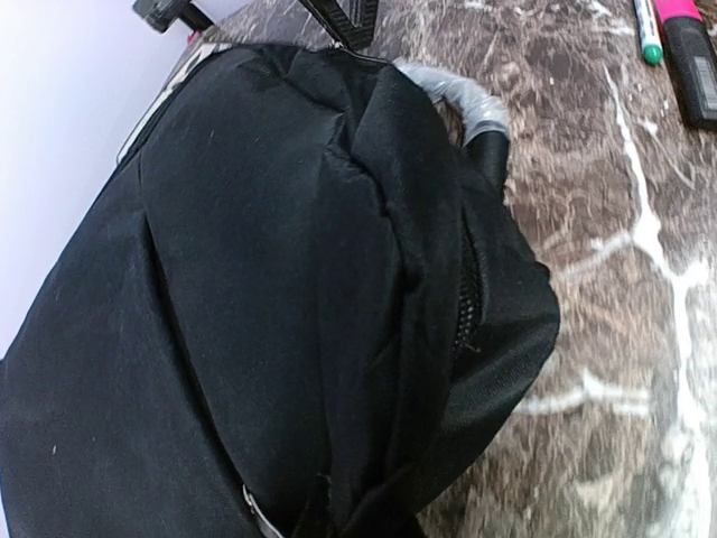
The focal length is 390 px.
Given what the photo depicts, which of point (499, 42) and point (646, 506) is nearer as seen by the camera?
point (646, 506)

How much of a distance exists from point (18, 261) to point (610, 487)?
62.4 cm

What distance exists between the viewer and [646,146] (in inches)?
5.29

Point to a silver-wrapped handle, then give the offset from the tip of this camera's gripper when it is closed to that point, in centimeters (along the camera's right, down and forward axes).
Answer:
[462,94], offset (6.1, -15.2, 10.1)

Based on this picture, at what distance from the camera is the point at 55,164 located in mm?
428

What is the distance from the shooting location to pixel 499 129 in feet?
0.569

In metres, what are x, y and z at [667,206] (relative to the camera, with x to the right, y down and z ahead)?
(0.135, -0.027, 0.123)

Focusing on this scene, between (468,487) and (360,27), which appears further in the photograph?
(360,27)

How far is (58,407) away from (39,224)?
35.5cm

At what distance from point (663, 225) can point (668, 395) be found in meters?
0.069

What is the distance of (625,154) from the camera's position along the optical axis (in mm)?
140

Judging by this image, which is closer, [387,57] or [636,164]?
[636,164]

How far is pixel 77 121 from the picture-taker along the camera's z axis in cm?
45.0

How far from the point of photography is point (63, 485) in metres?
0.174

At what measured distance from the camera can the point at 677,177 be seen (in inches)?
4.84

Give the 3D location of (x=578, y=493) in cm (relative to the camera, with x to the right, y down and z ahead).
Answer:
(8.5, 8.3, 10.8)

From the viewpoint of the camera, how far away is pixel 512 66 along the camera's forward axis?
0.621 feet

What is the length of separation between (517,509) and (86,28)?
2.469 ft
